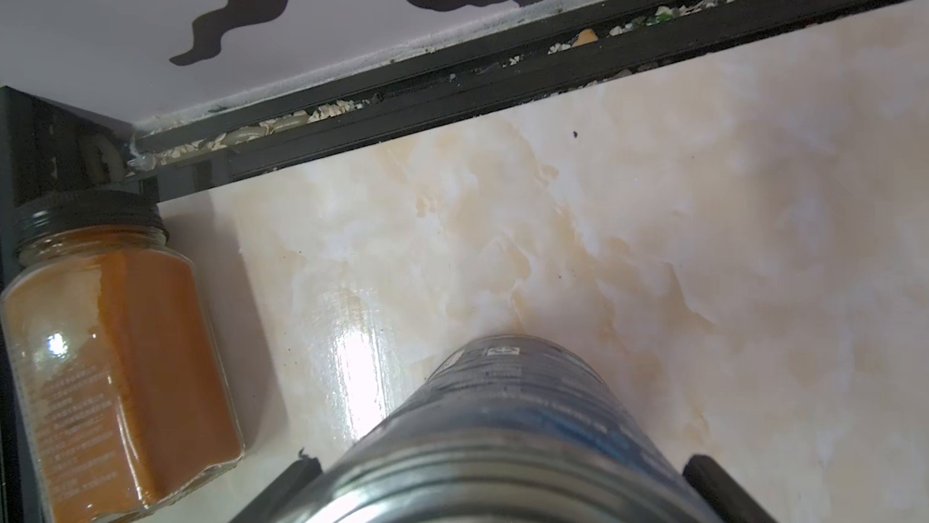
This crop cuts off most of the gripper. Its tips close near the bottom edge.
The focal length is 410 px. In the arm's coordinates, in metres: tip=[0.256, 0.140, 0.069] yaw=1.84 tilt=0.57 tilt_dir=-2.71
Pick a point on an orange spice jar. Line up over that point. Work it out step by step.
Orange spice jar: at (130, 425)
Going straight down, the gripper lands at: (507, 410)
Error right in the picture ≈ -0.117 m
Error up in the picture ≈ 0.003 m
Picture right, in the arm's axes = (cos(yaw), sin(yaw)) = (cos(1.84), sin(1.84)) = (-0.266, 0.964)
Picture up, in the arm's axes = (-sin(yaw), cos(yaw)) = (-0.964, -0.266)
Move = error right * picture right + error up * picture up = -0.117 * (-0.266, 0.964) + 0.003 * (-0.964, -0.266) = (0.028, -0.114) m
Goal = tip + move = (0.256, 0.140) + (0.028, -0.114) = (0.284, 0.026) m
Length of the move = sqrt(0.028^2 + (-0.114)^2) = 0.117 m
Already lined up (within 0.02 m)? 0.117 >= 0.02, so no
